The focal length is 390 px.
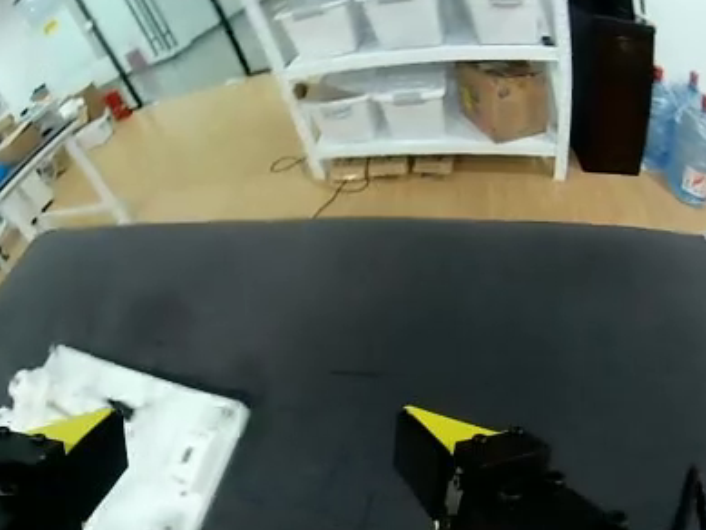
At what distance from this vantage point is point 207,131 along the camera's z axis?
2365 millimetres

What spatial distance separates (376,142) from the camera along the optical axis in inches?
60.02

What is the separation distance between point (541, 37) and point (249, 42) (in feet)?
8.003

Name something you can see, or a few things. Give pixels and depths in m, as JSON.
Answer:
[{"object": "dark table", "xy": [445, 313], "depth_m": 0.315}]

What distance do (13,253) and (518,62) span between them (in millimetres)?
3448

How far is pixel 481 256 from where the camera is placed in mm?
346

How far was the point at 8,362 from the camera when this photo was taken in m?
0.387

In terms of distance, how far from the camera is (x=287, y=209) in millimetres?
1598

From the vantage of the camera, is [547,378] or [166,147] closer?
[547,378]

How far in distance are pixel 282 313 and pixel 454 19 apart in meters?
1.323

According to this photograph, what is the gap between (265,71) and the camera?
2.880m

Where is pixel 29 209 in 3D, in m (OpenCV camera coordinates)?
(-2.061, -0.400, 1.828)

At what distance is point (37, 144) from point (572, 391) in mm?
2135

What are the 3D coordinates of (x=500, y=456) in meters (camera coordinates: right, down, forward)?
(0.034, 0.040, 0.072)

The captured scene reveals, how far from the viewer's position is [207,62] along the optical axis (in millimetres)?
2865

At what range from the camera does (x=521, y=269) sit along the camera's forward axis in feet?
1.064

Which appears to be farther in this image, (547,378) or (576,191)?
(576,191)

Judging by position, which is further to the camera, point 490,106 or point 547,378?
point 490,106
